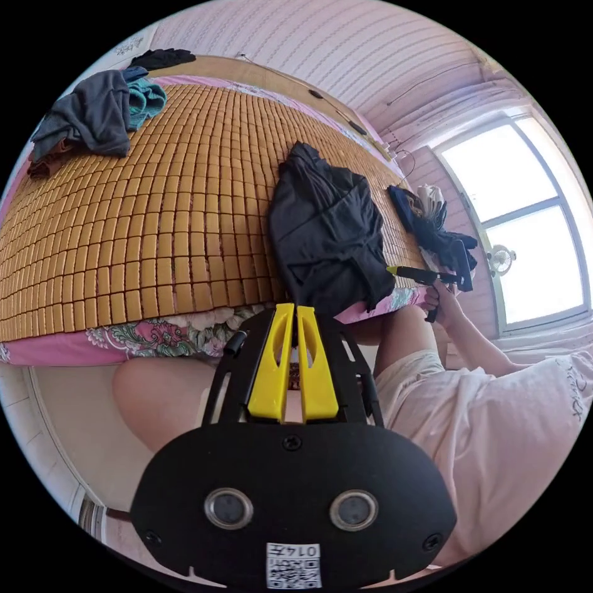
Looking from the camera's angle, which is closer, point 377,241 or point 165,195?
point 165,195

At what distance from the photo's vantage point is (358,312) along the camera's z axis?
508 millimetres

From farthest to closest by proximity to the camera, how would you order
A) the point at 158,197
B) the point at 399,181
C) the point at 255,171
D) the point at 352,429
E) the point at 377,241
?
1. the point at 399,181
2. the point at 377,241
3. the point at 255,171
4. the point at 158,197
5. the point at 352,429

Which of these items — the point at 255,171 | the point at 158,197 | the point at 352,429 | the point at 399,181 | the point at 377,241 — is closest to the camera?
the point at 352,429

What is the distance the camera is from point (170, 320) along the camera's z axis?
244 mm

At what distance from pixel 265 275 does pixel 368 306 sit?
0.336 metres

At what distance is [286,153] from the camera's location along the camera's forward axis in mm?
482

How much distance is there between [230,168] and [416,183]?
2.403m

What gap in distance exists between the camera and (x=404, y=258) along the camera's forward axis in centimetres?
74.1

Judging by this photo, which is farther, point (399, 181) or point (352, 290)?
point (399, 181)

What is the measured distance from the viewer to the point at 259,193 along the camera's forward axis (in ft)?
1.249

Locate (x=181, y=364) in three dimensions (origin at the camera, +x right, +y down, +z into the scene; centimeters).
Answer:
(-21.0, 12.0, 26.6)

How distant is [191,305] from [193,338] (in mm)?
58

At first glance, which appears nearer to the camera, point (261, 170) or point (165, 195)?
point (165, 195)

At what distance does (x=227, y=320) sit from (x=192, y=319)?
0.062 metres

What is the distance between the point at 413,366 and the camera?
16.62 inches

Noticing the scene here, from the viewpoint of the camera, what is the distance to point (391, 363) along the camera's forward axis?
48.8 centimetres

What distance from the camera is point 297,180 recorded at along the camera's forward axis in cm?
43.8

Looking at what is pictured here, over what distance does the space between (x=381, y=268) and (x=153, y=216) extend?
642 mm

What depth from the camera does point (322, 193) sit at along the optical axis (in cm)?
46.8

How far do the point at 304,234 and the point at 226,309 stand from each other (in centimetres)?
25.5

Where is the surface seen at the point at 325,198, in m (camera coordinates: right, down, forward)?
(0.084, -0.291, 0.472)

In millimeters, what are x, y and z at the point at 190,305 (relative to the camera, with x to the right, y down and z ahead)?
(-174, 14, 259)
